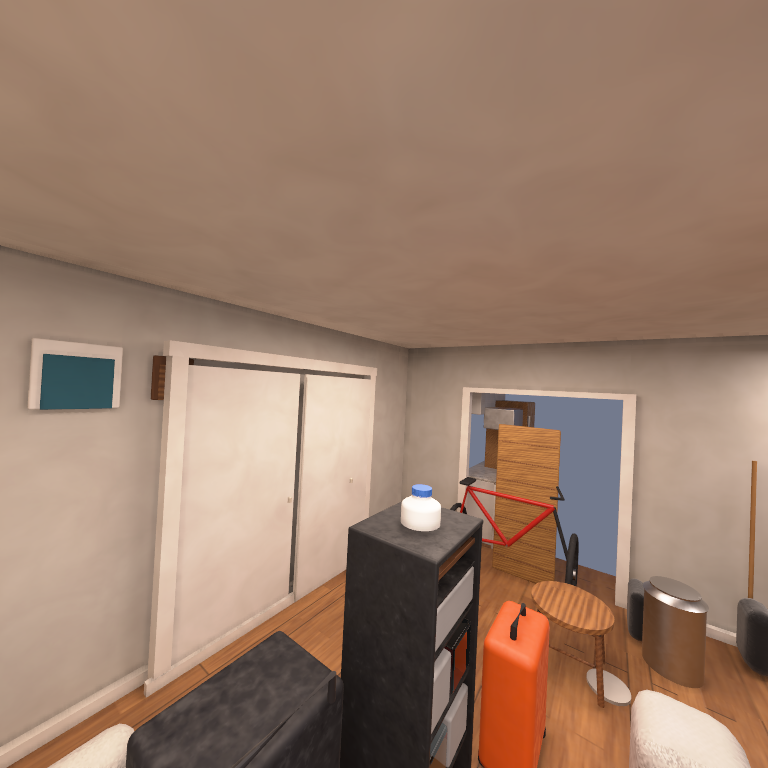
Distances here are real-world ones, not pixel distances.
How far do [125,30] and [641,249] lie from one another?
1688 mm

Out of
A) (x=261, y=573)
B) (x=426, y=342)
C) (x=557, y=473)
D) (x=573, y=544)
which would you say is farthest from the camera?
(x=426, y=342)

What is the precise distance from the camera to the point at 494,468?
491.1cm

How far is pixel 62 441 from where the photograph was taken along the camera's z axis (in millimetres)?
1794

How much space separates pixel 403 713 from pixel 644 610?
247.3 cm

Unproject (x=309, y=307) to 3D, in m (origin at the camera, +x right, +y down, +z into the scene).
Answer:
(-0.605, -0.621, 2.553)

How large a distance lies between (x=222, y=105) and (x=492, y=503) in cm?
457.4

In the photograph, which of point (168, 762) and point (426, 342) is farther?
point (426, 342)

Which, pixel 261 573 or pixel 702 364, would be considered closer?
pixel 261 573

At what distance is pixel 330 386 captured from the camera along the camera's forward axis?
3237 mm

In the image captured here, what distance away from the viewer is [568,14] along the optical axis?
0.511m

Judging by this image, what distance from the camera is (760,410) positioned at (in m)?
2.703

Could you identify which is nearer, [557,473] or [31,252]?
[31,252]

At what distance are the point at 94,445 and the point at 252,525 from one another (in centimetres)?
126.0

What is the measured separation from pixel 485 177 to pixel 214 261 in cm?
140.7

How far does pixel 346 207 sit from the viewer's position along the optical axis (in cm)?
109.5

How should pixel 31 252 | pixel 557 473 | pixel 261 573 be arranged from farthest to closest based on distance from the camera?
pixel 557 473 → pixel 261 573 → pixel 31 252

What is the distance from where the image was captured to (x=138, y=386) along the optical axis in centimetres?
207.4

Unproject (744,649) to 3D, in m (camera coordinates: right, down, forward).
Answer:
(2.835, 2.088, 2.473)

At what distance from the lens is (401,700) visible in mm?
1233

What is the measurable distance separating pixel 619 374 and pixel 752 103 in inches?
124.94

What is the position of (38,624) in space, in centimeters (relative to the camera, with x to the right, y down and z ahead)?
(-191.4, 133.2, 174.2)

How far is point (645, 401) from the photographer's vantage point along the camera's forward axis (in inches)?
124.04
